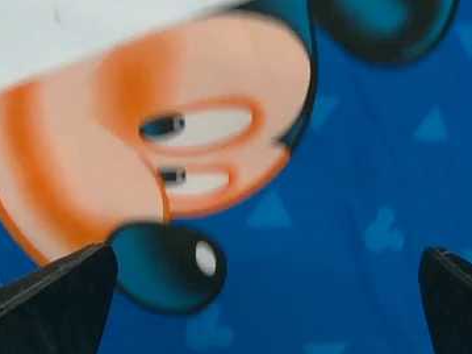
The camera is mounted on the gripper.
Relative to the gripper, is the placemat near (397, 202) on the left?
No

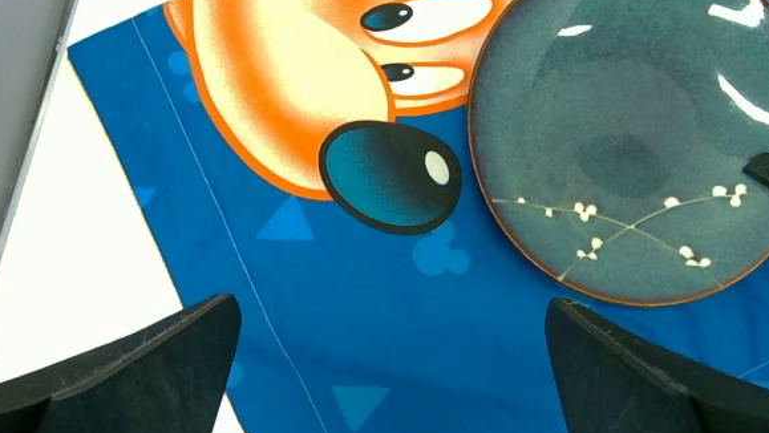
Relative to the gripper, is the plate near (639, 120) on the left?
No

